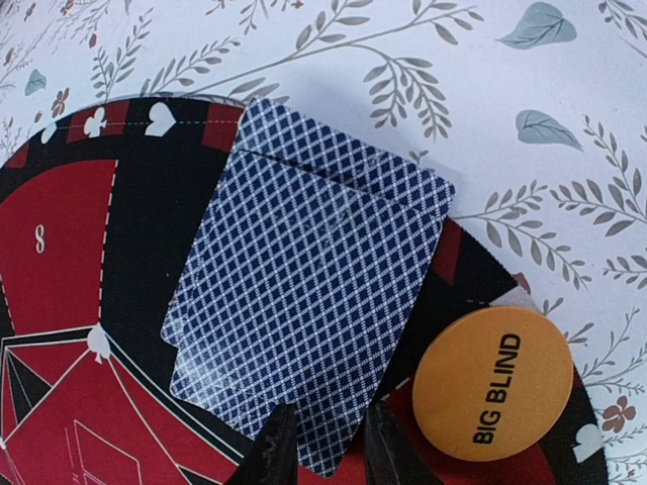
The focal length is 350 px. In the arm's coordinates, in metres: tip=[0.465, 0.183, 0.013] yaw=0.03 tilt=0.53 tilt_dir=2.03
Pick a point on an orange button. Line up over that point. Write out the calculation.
Orange button: pixel (492, 384)
Going straight down, the gripper lands at: (329, 416)
Gap right in the picture ≈ 0.046 m
Gap up in the picture ≈ 0.011 m
Picture right, in the arm's axes = (cos(yaw), sin(yaw)) = (cos(0.03), sin(0.03)) = (1.000, 0.030)
Picture up, in the arm's axes = (-sin(yaw), cos(yaw)) = (-0.030, 1.000)
Move = gap right × picture right + gap up × picture up = 0.046 × (1.000, 0.030) + 0.011 × (-0.030, 1.000) = (0.046, 0.012) m
New position = tip + move = (0.465, 0.183) + (0.046, 0.012) = (0.511, 0.195) m
Distance to move = √(0.046² + 0.012²) = 0.048 m
Lined up to begin with (within 0.02 m)? 0.048 ≥ 0.02, so no
